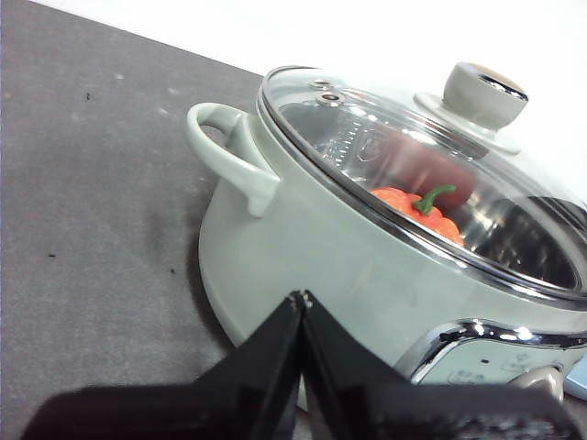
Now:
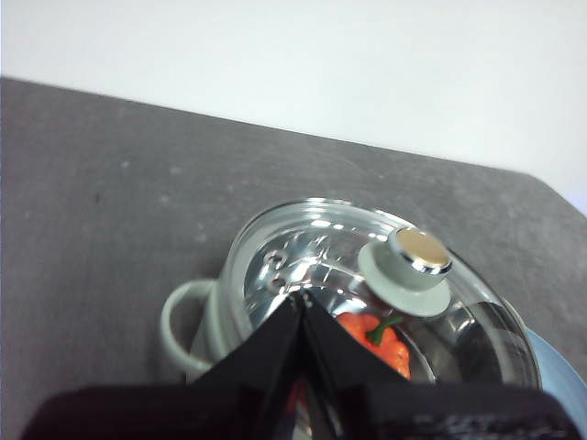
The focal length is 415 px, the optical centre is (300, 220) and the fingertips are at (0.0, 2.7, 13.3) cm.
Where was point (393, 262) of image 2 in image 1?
[470, 84]
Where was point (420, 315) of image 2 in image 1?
[493, 144]
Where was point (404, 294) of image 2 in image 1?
[474, 129]
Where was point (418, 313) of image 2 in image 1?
[492, 142]
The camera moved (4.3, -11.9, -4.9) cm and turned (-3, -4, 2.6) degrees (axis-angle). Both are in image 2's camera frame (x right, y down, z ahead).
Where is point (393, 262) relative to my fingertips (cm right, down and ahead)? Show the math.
Match in image 1: (470, 84)
Lens distortion: small
With the camera's turn undone = (470, 84) rotated by (3, 4, -2.6) degrees = (501, 46)
Parallax in y = 46 - 262 = -216 px
Pixels from centre = 46 - 220 = -174 px
Depth = (focal length * move down - pixels from centre * move ahead) / parallax = (415 * (-11.9) - (-174) * (-4.9)) / (-216) = (-4938.5 - 852.6) / (-216) = -5791.1 / (-216) = 26.8 cm
Right of the camera = (x - centre x) * depth / focal length = (393 - 300) * 26.8 / 415 = 6.0 cm
Down from the camera = (y - centre y) * depth / focal length = (262 - 220) * 26.8 / 415 = 2.7 cm
From the fingertips = (right, down, depth) - fingertips = (6.0, 2.7, 26.8) - (0.0, 2.7, 13.3) = (6.0, 0.0, 13.5) cm
Would closing now pinch that exact spot? no
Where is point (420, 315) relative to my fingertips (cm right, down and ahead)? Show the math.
Match in image 1: (493, 144)
Lens distortion: small
With the camera's turn undone = (493, 144) rotated by (3, 4, -2.6) degrees = (528, 108)
Parallax in y = 108 - 315 = -207 px
Pixels from centre = 108 - 220 = -112 px
Depth = (focal length * move down - pixels from centre * move ahead) / parallax = (415 * (-11.9) - (-112) * (-4.9)) / (-207) = (-4938.5 - 548.8) / (-207) = -5487.3 / (-207) = 26.5 cm
Right of the camera = (x - centre x) * depth / focal length = (420 - 300) * 26.5 / 415 = 7.7 cm
Down from the camera = (y - centre y) * depth / focal length = (315 - 220) * 26.5 / 415 = 6.1 cm
From the fingertips = (right, down, depth) - fingertips = (7.7, 6.1, 26.5) - (0.0, 2.7, 13.3) = (7.7, 3.4, 13.2) cm
Would closing now pinch that exact spot? no
